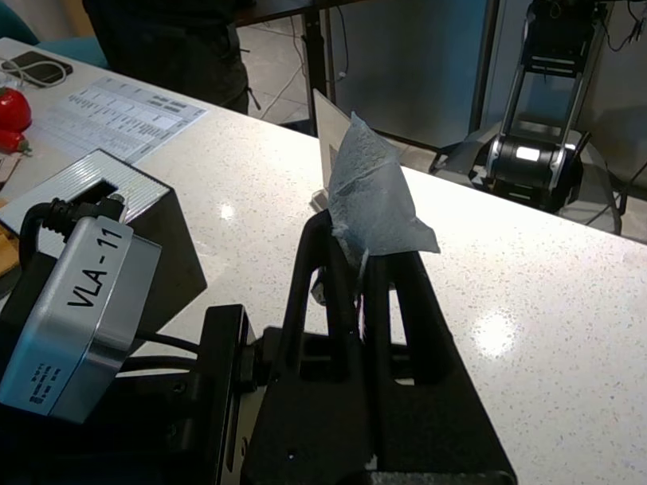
Q: From the camera's point of view, which is nearer: pixel (415, 81) or pixel (546, 283)?
[A] pixel (546, 283) [B] pixel (415, 81)
A: [A] pixel (546, 283)
Q: I want to know how far pixel (12, 206) is from the camera.
[A] 0.246 m [B] 0.118 m [C] 0.512 m
A: [C] 0.512 m
Q: Distance of pixel (523, 59) from the lens?
[A] 0.315 m [B] 1.269 m [C] 0.797 m [D] 0.501 m
A: [B] 1.269 m
Q: How far is pixel (519, 211) from where the picture was taken?
[A] 0.341 m [B] 0.669 m
A: [B] 0.669 m
Q: What's the range from the camera to pixel (478, 276)?
[A] 1.033 m [B] 1.773 m [C] 0.602 m
A: [C] 0.602 m
Q: Estimate how far from the lens pixel (549, 1) is.
[A] 1.709 m [B] 1.148 m
A: [B] 1.148 m
Q: Measure pixel (478, 276) to pixel (549, 1), straight line.
[A] 0.518 m [B] 1.425 m [C] 0.859 m [D] 0.312 m
A: [C] 0.859 m
